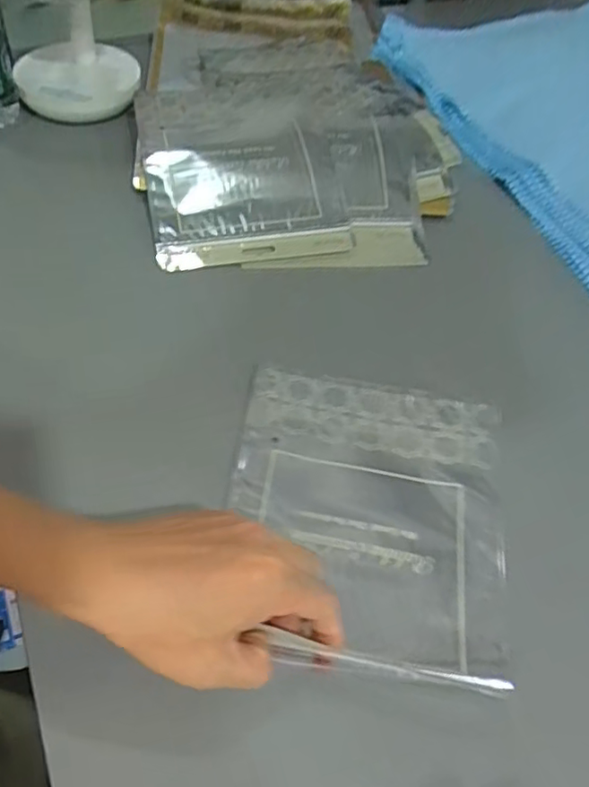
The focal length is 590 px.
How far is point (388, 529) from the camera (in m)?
0.376
